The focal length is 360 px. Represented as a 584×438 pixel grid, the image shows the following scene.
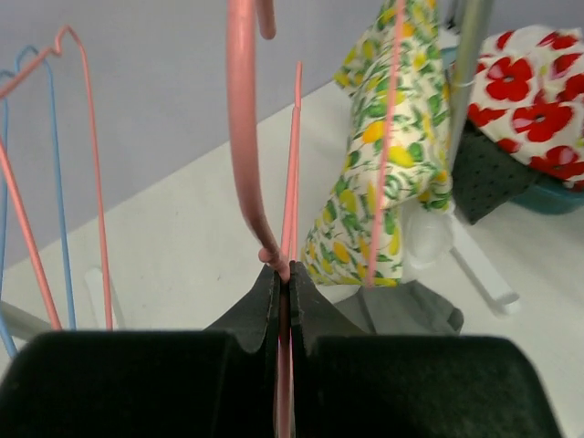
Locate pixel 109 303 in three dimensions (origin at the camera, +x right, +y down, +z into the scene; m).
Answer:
(-0.294, 0.130, 0.567)

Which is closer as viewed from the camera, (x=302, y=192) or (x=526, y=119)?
(x=526, y=119)

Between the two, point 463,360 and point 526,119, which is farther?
point 526,119

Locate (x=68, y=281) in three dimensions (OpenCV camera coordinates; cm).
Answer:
(-39.2, 10.3, 61.6)

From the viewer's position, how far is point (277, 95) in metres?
0.740

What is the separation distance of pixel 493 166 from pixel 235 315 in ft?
1.580

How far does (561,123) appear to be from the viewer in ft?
1.381

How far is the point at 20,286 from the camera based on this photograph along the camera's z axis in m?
0.635

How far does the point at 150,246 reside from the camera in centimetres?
63.5

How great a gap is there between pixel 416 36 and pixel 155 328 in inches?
20.58

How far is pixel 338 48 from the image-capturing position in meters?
0.746

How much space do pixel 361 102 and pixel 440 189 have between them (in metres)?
0.108

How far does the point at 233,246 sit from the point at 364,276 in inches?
13.01

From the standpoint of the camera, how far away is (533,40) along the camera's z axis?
21.27 inches

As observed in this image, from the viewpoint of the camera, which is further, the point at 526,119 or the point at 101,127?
the point at 101,127

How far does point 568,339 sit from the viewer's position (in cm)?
44.6

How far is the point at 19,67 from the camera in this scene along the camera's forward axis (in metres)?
0.461
